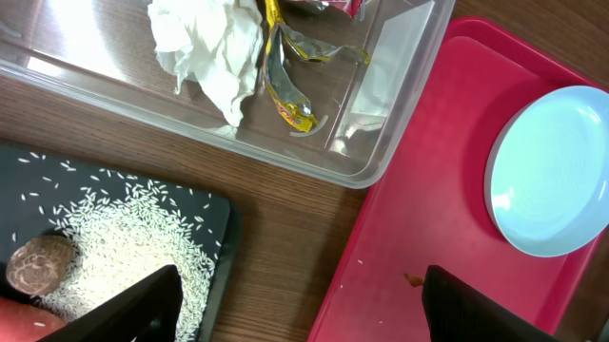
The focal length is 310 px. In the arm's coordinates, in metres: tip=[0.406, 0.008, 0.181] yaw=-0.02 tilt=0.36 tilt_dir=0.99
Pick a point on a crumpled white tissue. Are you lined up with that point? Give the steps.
Crumpled white tissue: pixel (209, 47)
Spot straight below the gripper: (261, 177)
Offset right in the image ≈ -0.039 m
Offset up in the image ≈ 0.103 m
Image right, in the arm's axes = (cos(yaw), sin(yaw)) = (cos(-0.02), sin(-0.02)) = (1.000, -0.020)
Image up, in the arm's axes = (-sin(yaw), cos(yaw)) = (0.020, 1.000)
Move = offset right × image right + offset up × image up = -0.039 × (1.000, -0.020) + 0.103 × (0.020, 1.000) = (-0.037, 0.104) m
New position = tip + move = (0.406, 0.008) + (-0.037, 0.104) = (0.369, 0.112) m
Distance to move = √((-0.037)² + 0.104²) = 0.110 m
Lined up (within 0.02 m)? 0.110 ≥ 0.02, so no
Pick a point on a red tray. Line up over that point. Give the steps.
Red tray: pixel (428, 190)
Spot straight below the gripper: (261, 177)
Offset right in the image ≈ 0.170 m
Offset up in the image ≈ -0.018 m
Image right, in the arm's axes = (cos(yaw), sin(yaw)) = (cos(-0.02), sin(-0.02)) = (1.000, -0.020)
Image up, in the arm's axes = (-sin(yaw), cos(yaw)) = (0.020, 1.000)
Move = offset right × image right + offset up × image up = 0.170 × (1.000, -0.020) + (-0.018) × (0.020, 1.000) = (0.170, -0.021) m
New position = tip + move = (0.406, 0.008) + (0.170, -0.021) = (0.576, -0.013) m
Distance to move = √(0.170² + (-0.021)²) = 0.171 m
Lined up before the move (within 0.02 m)? 0.171 ≥ 0.02, so no
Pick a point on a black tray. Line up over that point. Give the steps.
Black tray: pixel (214, 209)
Spot straight below the gripper: (261, 177)
Offset right in the image ≈ -0.041 m
Offset up in the image ≈ -0.026 m
Image right, in the arm's axes = (cos(yaw), sin(yaw)) = (cos(-0.02), sin(-0.02)) = (1.000, -0.020)
Image up, in the arm's axes = (-sin(yaw), cos(yaw)) = (0.020, 1.000)
Move = offset right × image right + offset up × image up = -0.041 × (1.000, -0.020) + (-0.026) × (0.020, 1.000) = (-0.042, -0.025) m
New position = tip + move = (0.406, 0.008) + (-0.042, -0.025) = (0.364, -0.017) m
Distance to move = √((-0.042)² + (-0.025)²) = 0.049 m
Lined up before the move (within 0.02 m)? 0.049 ≥ 0.02, so no
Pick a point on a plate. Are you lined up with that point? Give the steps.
Plate: pixel (552, 171)
Spot straight below the gripper: (261, 177)
Offset right in the image ≈ 0.321 m
Offset up in the image ≈ 0.000 m
Image right, in the arm's axes = (cos(yaw), sin(yaw)) = (cos(-0.02), sin(-0.02)) = (1.000, -0.020)
Image up, in the arm's axes = (-sin(yaw), cos(yaw)) = (0.020, 1.000)
Move = offset right × image right + offset up × image up = 0.321 × (1.000, -0.020) + 0.000 × (0.020, 1.000) = (0.321, -0.006) m
New position = tip + move = (0.406, 0.008) + (0.321, -0.006) = (0.727, 0.002) m
Distance to move = √(0.321² + (-0.006)²) = 0.321 m
Lined up (within 0.02 m)? 0.321 ≥ 0.02, so no
